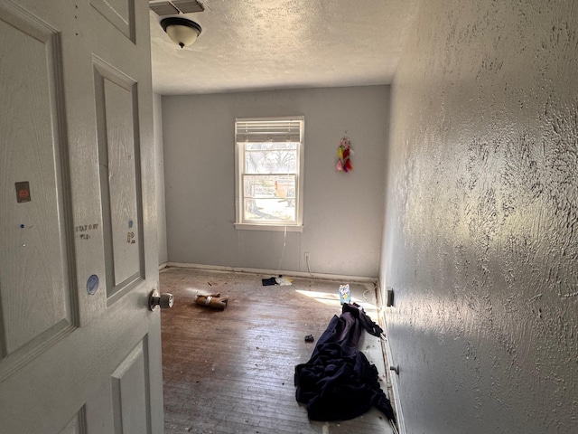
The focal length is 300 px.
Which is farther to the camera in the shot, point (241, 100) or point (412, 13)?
point (241, 100)

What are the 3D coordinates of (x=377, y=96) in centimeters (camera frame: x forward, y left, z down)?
(354, -106, -145)

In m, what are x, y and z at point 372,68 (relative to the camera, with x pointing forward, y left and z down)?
(2.96, -0.84, -1.49)

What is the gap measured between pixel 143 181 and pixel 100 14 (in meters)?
0.45

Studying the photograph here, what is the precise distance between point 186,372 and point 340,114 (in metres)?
3.16

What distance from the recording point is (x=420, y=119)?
5.11ft

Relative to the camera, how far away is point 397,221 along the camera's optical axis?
90.2 inches

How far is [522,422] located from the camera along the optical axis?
523 mm

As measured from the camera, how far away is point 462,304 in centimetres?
82

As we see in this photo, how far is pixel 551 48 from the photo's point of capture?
49 cm

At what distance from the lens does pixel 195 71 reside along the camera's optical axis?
3.11 metres

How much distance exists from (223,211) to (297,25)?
2.62m

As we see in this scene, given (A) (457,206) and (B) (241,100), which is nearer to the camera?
(A) (457,206)

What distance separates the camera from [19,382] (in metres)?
0.53

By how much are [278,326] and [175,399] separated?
1097 millimetres

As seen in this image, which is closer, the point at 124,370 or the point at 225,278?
the point at 124,370

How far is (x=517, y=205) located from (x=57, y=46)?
38.5 inches

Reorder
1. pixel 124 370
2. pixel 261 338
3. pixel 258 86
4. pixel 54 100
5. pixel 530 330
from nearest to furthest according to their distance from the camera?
pixel 530 330, pixel 54 100, pixel 124 370, pixel 261 338, pixel 258 86

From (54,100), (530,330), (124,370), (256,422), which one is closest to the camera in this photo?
(530,330)

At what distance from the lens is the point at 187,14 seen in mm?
1979

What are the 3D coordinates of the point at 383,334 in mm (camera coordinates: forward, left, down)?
(2627, -840, 1049)

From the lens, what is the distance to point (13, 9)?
0.51 metres

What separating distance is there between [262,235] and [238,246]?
0.39 metres
